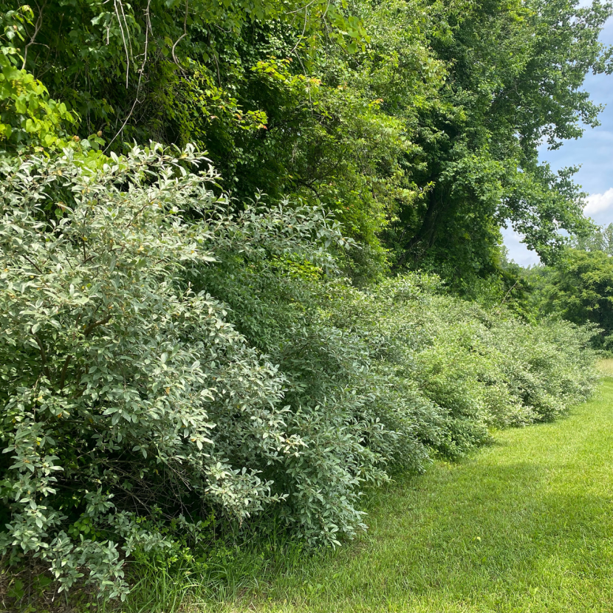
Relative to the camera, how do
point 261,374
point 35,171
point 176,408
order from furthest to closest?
point 35,171 > point 261,374 > point 176,408

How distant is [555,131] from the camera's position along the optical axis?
22062 mm

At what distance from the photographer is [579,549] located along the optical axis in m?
3.90

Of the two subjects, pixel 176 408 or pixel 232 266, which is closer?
pixel 176 408

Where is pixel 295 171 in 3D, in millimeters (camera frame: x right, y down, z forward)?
(-216, -2716, 9445)

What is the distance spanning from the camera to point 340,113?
342 inches

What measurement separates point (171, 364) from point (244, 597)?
1632mm

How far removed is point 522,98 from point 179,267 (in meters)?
21.8

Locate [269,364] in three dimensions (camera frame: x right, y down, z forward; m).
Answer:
(-0.27, 0.42, 3.39)

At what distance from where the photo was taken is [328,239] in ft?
13.2

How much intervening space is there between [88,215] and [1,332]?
763 mm

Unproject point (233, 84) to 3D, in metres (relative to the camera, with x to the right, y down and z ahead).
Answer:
(-1.19, -3.62, 7.64)

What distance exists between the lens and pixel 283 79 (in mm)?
7605

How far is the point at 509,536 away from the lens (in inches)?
164

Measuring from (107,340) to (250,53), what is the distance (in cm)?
762

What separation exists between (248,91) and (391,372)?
5.84 m

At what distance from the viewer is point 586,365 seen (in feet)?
54.0

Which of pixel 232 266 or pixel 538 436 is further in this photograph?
pixel 538 436

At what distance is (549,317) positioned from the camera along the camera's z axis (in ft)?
71.6

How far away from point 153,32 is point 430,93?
1118cm

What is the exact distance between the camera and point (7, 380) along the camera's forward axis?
280 cm

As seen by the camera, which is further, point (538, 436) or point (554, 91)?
point (554, 91)

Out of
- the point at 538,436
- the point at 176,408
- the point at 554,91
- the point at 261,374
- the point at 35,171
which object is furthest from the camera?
the point at 554,91
